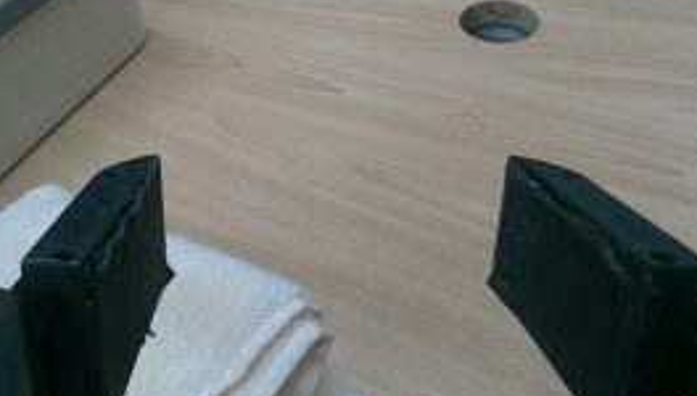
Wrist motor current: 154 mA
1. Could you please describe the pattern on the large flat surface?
It has a pale wood-grain pattern with fine streaks.
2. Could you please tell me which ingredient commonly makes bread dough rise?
Yeast
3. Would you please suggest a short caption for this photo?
Open black gripper over a wooden surface
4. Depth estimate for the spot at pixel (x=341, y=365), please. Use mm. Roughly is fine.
It's roughly 229 millimeters from the lens.
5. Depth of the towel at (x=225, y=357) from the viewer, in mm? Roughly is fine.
Close to 171 millimeters.
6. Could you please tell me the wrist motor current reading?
154 mA
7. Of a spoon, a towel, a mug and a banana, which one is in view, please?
Towel
